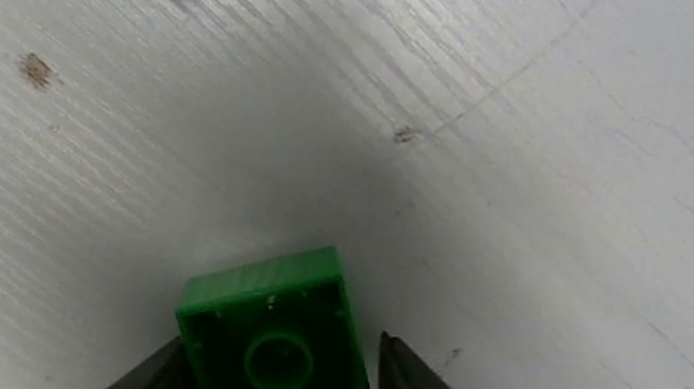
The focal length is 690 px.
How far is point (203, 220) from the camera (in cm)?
14.4
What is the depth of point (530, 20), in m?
0.134
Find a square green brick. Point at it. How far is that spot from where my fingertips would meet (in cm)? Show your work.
Where the fingertips would meet: pixel (288, 350), depth ~ 14.9 cm
Square green brick: pixel (269, 334), depth ~ 12.9 cm
Ahead = object depth - fingertip depth = 12.9 - 14.9 = -2.0 cm
Right of the fingertips ~ -0.3 cm
Down from the fingertips ~ -0.5 cm
Straight-line distance = sqrt(ahead**2 + right**2 + down**2) = sqrt((-2.0)**2 + (-0.3)**2 + (-0.5)**2) = 2.1 cm
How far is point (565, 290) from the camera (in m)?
0.153
